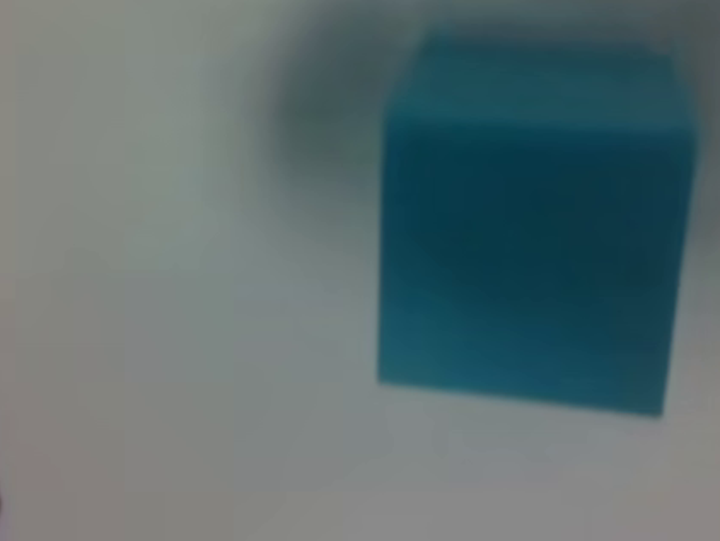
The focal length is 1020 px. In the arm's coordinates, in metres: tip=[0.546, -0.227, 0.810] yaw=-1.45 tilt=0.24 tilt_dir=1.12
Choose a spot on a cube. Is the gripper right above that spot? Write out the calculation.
Cube: pixel (533, 222)
Going straight down, the gripper lands at: (405, 322)
Offset right in the picture ≈ 0.016 m
Offset up in the picture ≈ 0.015 m
Picture right, in the arm's axes = (cos(yaw), sin(yaw)) = (cos(-1.45), sin(-1.45)) = (0.121, -0.993)
Picture up, in the arm's axes = (-sin(yaw), cos(yaw)) = (0.993, 0.121)
Move = offset right × picture right + offset up × picture up = 0.016 × (0.121, -0.993) + 0.015 × (0.993, 0.121) = (0.017, -0.014) m
Goal = tip + move = (0.546, -0.227) + (0.017, -0.014) = (0.563, -0.241) m
Length of the move = √(0.017² + (-0.014)²) = 0.022 m
Lined up (within 0.02 m)? 0.022 ≥ 0.02, so no
